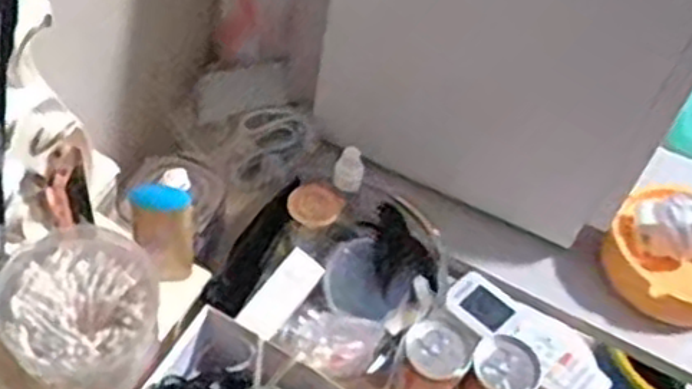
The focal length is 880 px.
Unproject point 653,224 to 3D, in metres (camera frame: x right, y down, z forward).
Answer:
(0.283, 0.027, 0.842)

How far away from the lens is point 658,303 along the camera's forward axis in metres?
0.855

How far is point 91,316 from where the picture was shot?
671mm

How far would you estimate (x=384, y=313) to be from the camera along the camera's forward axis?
816mm

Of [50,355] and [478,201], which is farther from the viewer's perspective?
[478,201]

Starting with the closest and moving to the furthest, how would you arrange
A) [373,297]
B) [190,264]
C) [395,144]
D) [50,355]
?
1. [50,355]
2. [190,264]
3. [373,297]
4. [395,144]

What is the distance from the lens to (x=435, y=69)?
0.849 meters

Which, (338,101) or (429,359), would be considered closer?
(429,359)

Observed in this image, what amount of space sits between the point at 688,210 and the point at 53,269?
1.863 ft

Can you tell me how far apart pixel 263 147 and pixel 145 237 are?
194mm

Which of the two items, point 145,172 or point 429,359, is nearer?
point 429,359

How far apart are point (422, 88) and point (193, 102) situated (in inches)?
9.66

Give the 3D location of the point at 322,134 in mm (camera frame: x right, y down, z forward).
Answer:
(-25, -62, 907)

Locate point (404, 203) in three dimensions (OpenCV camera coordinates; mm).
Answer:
(55, 8, 858)

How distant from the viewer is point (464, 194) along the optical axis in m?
0.912

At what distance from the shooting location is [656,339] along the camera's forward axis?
856 millimetres

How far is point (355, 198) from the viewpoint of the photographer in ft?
2.746

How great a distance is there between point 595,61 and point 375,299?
28.9cm

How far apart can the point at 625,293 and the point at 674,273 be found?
48 mm

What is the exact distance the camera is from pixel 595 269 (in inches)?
34.45

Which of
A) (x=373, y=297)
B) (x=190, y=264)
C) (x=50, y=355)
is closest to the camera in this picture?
(x=50, y=355)

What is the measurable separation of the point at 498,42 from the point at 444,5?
0.199 feet

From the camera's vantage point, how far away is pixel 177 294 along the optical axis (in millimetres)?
738
